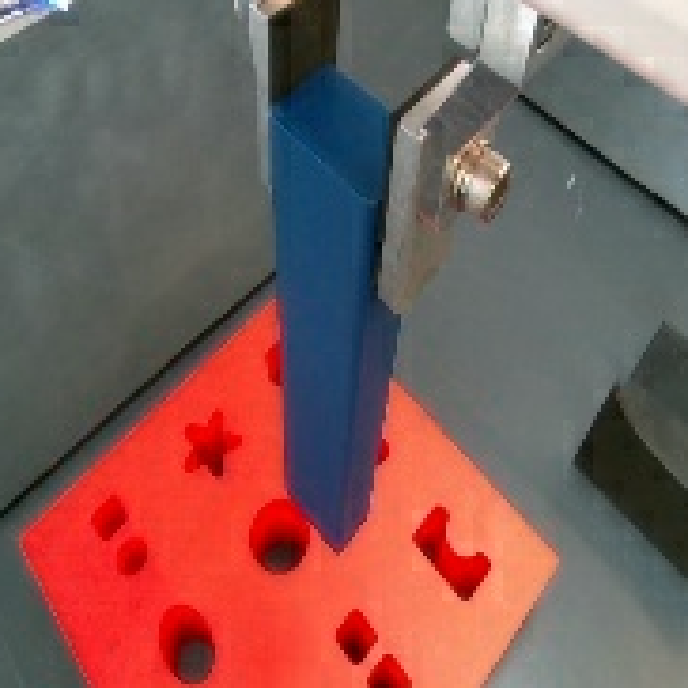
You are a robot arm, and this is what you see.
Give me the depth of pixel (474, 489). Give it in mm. About 370mm.
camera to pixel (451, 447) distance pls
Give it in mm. The camera is 382mm from pixel (451, 447).
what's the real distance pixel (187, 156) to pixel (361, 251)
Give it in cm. Just about 35.1cm.
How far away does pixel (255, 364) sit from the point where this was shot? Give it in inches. The depth is 15.9in.
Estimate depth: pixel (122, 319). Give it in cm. Roughly 43.3cm from the viewpoint.
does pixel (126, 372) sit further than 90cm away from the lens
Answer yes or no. No.
